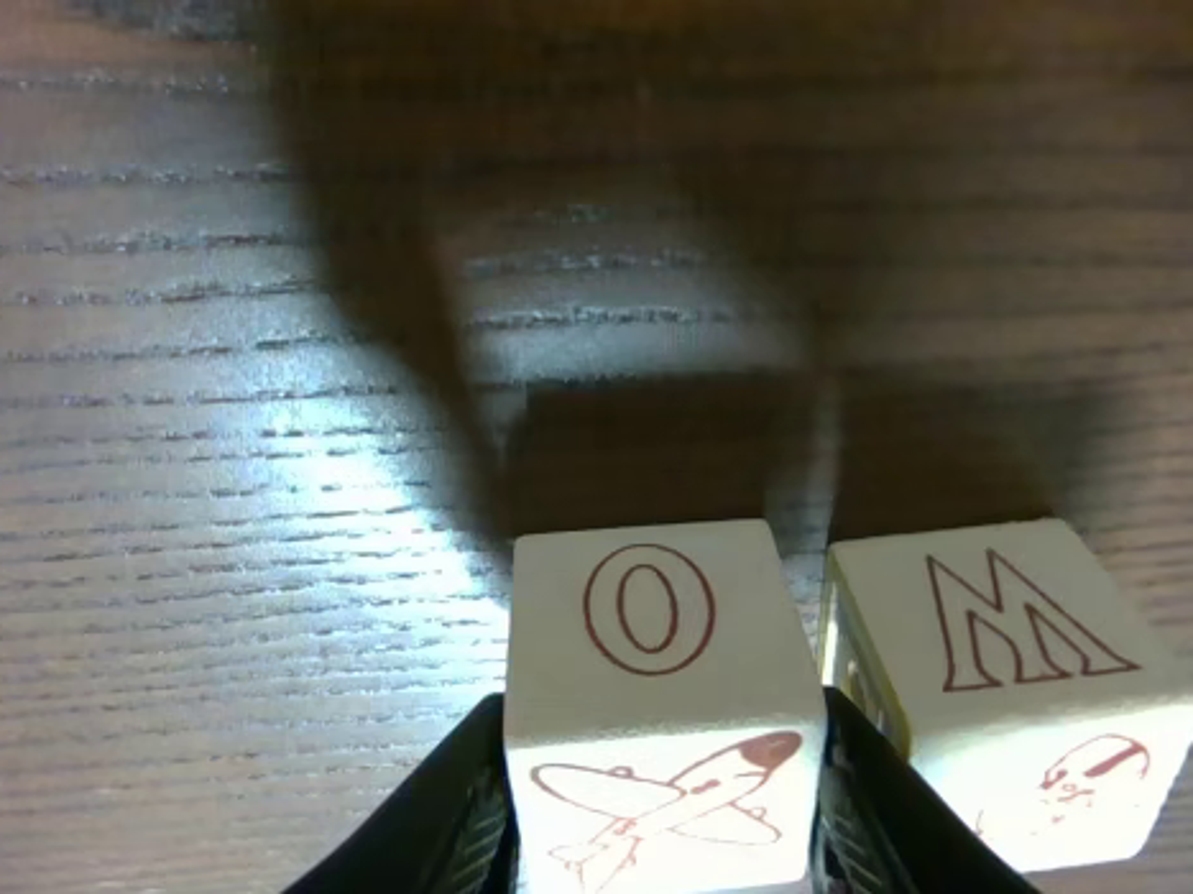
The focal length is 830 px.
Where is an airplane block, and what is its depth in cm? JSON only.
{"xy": [665, 711], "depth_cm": 7.8}
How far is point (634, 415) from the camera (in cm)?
9.4
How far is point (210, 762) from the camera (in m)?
0.12
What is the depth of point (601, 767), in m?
0.08
